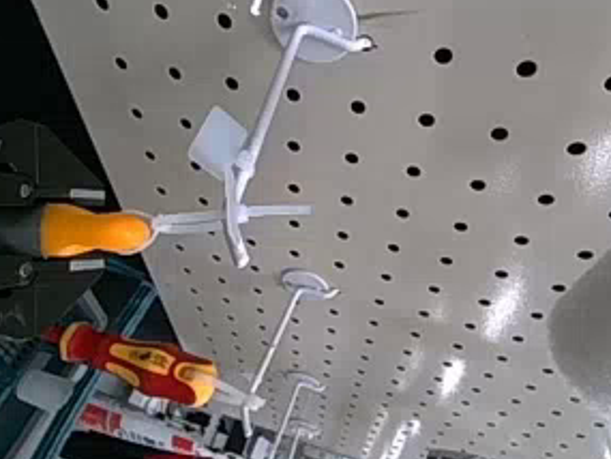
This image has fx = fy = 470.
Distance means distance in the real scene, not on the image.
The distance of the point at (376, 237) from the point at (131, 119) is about 14.6 cm.
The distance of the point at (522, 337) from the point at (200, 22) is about 25.2 cm.
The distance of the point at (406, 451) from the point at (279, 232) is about 36.9 cm.
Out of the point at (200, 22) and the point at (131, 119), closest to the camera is the point at (200, 22).
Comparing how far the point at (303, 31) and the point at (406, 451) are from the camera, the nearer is the point at (303, 31).
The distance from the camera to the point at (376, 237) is 25.7 cm.
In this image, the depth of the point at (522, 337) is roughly 28.7 cm.
